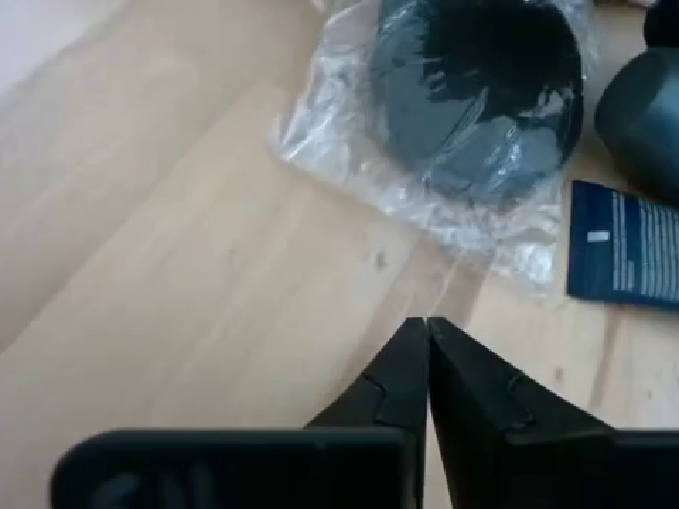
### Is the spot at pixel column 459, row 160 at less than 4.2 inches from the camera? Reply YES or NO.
NO.

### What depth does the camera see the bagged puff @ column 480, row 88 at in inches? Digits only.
5.5

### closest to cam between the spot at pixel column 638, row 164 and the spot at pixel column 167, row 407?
spot at pixel column 167, row 407

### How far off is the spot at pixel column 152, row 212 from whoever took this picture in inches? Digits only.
4.9

